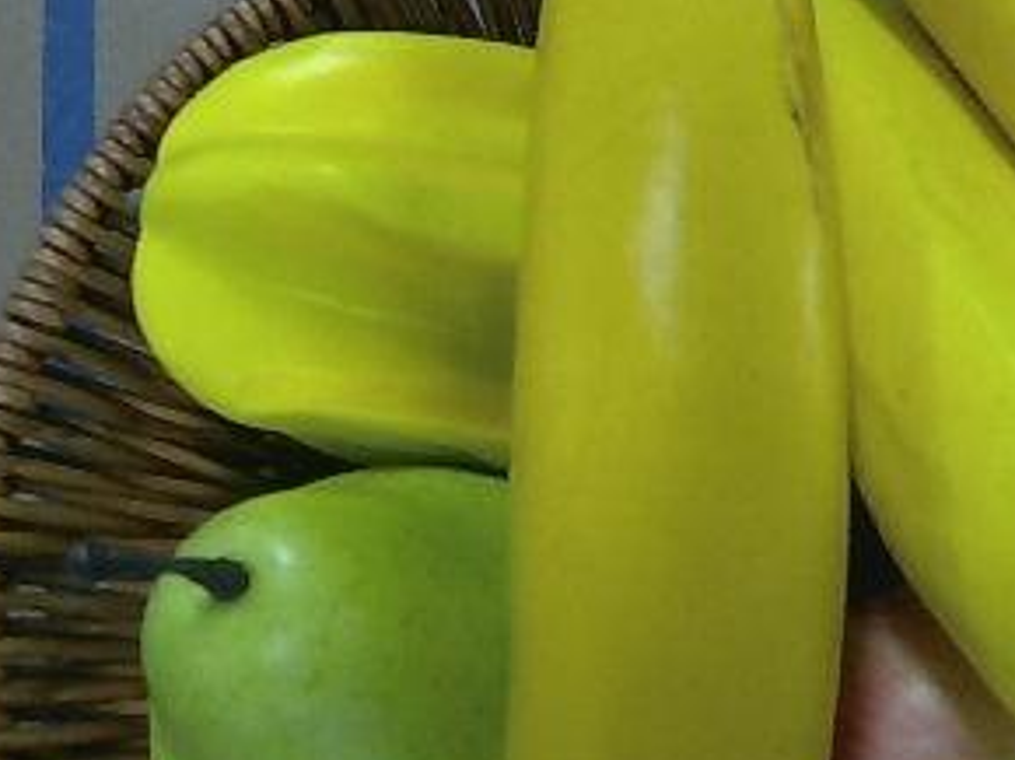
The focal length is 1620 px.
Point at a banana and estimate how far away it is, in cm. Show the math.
Location: (673, 464)
Edge pixels: (512, 405), (845, 408)
Span in pixels = √((845 - 512)² + (408 - 405)²) = 333 px
Actual span ≈ 3.7 cm
Distance from the camera = focal length · actual span / span in pixels = 1620 · 3.7 / 333 = 18.0 cm
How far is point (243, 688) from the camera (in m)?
0.20
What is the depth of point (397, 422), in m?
0.23
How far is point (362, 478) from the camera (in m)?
0.22
